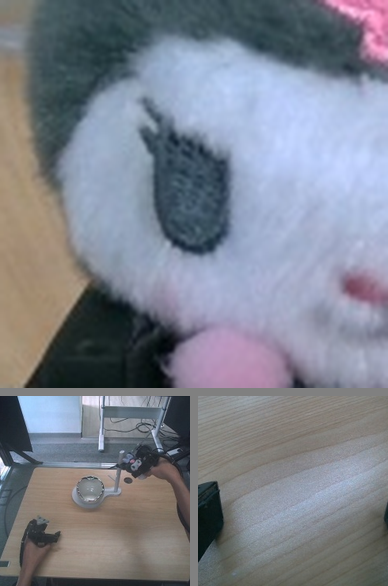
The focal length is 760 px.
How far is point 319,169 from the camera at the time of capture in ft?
0.216

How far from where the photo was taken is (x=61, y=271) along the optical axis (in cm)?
31.7

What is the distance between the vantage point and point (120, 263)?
7.7cm

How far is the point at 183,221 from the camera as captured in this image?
0.072 meters

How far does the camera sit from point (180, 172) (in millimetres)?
71

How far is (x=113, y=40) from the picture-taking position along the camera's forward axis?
0.072 metres

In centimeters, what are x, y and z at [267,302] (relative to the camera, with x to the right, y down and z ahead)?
(0.7, 1.0, 7.1)

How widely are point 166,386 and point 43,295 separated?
24.3 centimetres

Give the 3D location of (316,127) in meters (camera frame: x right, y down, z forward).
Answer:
(0.011, -0.006, 0.066)

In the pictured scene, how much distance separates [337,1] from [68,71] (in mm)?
26

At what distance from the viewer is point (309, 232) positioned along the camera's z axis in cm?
6.7

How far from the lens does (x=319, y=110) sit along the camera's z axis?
0.215ft

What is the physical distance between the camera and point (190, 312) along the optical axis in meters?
0.075

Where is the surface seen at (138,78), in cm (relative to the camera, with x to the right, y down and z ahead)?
(-0.5, -1.0, 7.1)

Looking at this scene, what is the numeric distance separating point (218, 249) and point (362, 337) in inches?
0.62

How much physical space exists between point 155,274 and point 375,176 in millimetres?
24
